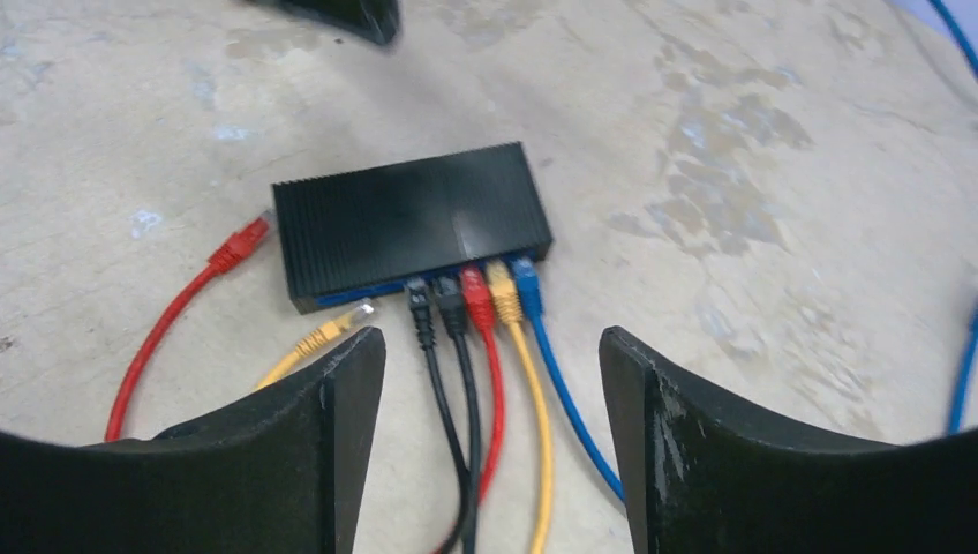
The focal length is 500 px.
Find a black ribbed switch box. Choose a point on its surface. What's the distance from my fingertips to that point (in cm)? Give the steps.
Where the fingertips would meet: pixel (491, 372), depth ≈ 14.8 cm
Black ribbed switch box: pixel (382, 225), depth ≈ 26.2 cm
Ahead = object depth - fingertip depth = 26.2 - 14.8 = 11.4 cm
Right of the fingertips ≈ -5.9 cm
Down from the fingertips ≈ -5.7 cm
Total distance = sqrt(ahead^2 + right^2 + down^2) = sqrt(11.4^2 + (-5.9)^2 + (-5.7)^2) = 14.0 cm
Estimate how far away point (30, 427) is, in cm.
23.6
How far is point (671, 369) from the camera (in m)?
0.108
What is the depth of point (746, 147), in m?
0.342
